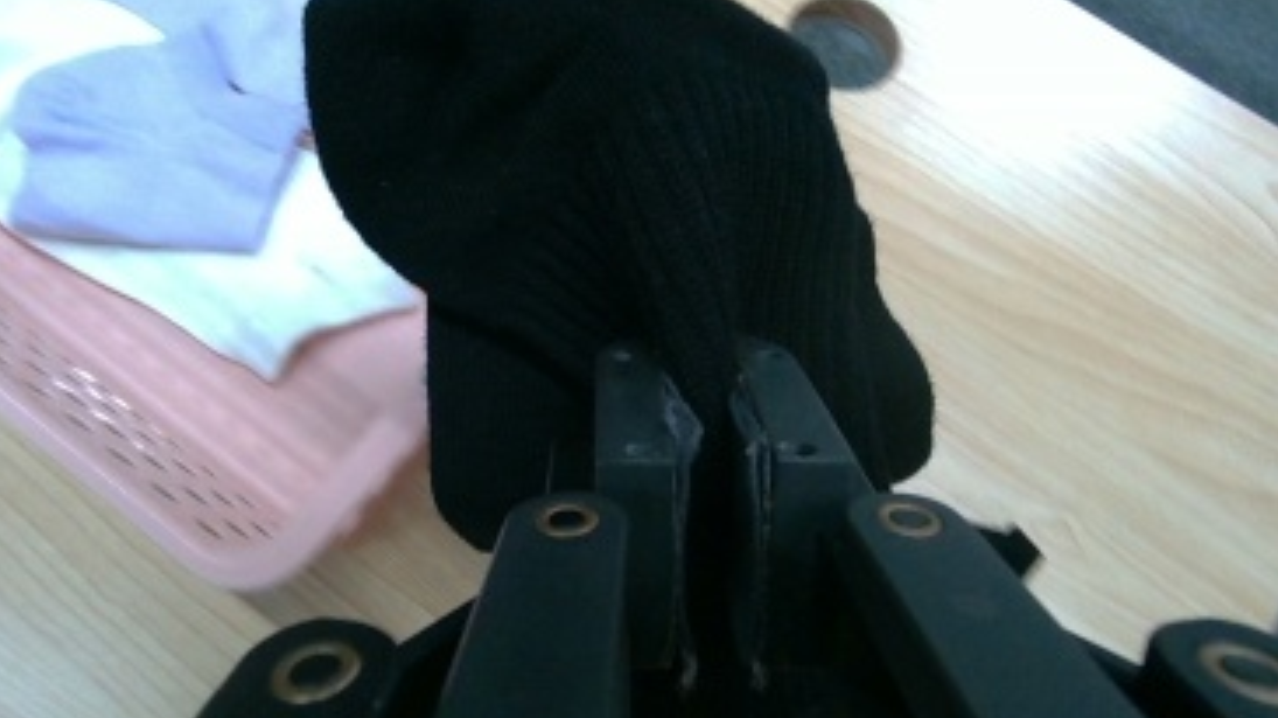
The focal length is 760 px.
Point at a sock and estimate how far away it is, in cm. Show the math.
Position in the image: (162, 152)
Endpoints: (14, 130), (294, 147)
Apparent span = sqrt((294 - 14)**2 + (147 - 130)**2) = 281 px
Actual span ~ 10.2 cm
Depth = focal length * actual span / apparent span = 760 * 10.2 / 281 = 27.6 cm
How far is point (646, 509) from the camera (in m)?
0.076
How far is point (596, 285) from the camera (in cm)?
9.7
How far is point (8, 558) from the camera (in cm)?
24.9
